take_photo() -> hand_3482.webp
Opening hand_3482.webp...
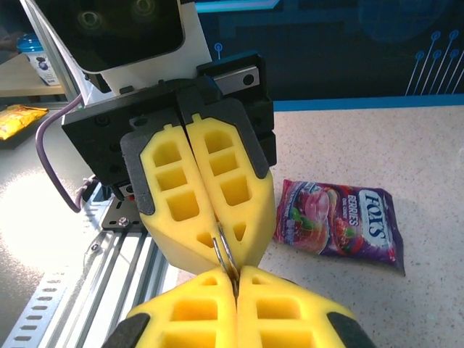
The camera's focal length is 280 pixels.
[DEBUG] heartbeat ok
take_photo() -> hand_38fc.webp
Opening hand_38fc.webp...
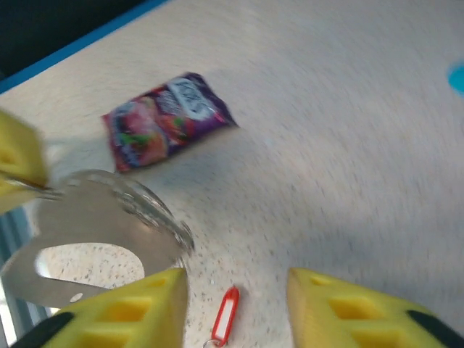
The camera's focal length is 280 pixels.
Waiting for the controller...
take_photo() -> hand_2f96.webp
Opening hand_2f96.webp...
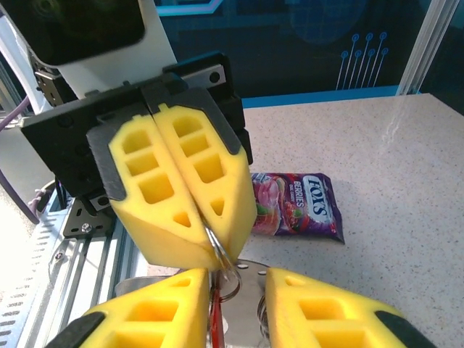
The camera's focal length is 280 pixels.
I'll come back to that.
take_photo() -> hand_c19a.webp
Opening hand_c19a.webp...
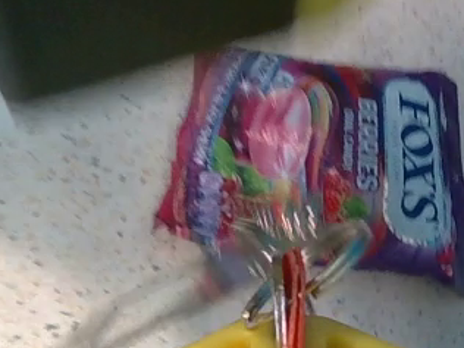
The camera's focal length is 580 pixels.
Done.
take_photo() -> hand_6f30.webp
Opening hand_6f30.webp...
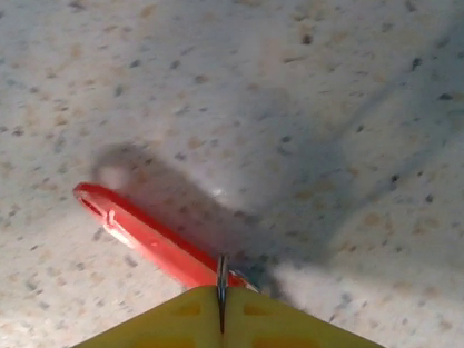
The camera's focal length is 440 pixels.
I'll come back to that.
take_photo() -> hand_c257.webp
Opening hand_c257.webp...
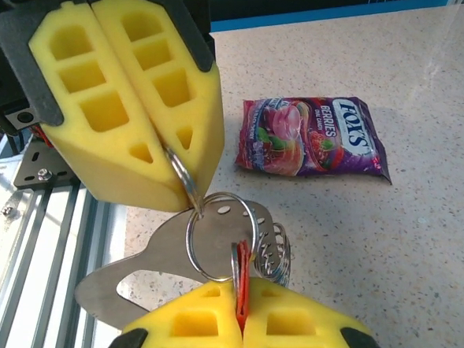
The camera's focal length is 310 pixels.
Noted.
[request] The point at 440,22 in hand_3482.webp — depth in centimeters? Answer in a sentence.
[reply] Along the camera's viewing axis, the point at 440,22 in hand_3482.webp is 58.4 centimeters out.
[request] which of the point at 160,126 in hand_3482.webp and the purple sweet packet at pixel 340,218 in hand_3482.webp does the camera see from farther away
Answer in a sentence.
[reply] Of the point at 160,126 in hand_3482.webp and the purple sweet packet at pixel 340,218 in hand_3482.webp, the one sitting further away is the purple sweet packet at pixel 340,218 in hand_3482.webp.
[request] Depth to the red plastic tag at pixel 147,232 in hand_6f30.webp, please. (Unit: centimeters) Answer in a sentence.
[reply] By my estimate, the red plastic tag at pixel 147,232 in hand_6f30.webp is 11.0 centimeters from the camera.
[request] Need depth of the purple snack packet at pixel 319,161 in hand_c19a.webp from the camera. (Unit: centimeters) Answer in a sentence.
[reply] The photo places the purple snack packet at pixel 319,161 in hand_c19a.webp at a depth of 29.1 centimeters.
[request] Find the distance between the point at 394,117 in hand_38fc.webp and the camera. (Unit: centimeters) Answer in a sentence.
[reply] The camera sees the point at 394,117 in hand_38fc.webp at a depth of 33.6 centimeters.
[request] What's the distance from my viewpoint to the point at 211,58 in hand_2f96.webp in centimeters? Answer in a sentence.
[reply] The distance between the lens and the point at 211,58 in hand_2f96.webp is 14.8 centimeters.
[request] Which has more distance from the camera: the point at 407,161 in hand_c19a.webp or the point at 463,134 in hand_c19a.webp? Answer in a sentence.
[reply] Measured from the camera, the farther of the point at 463,134 in hand_c19a.webp and the point at 407,161 in hand_c19a.webp is the point at 463,134 in hand_c19a.webp.
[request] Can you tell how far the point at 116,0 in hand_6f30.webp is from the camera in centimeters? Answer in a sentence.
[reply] From the lens, the point at 116,0 in hand_6f30.webp is about 9.6 centimeters away.
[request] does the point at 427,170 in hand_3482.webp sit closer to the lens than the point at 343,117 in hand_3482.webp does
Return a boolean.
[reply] True
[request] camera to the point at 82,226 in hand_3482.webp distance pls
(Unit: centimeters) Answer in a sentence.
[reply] The estimated depth of the point at 82,226 in hand_3482.webp from the camera is 42.0 centimeters.
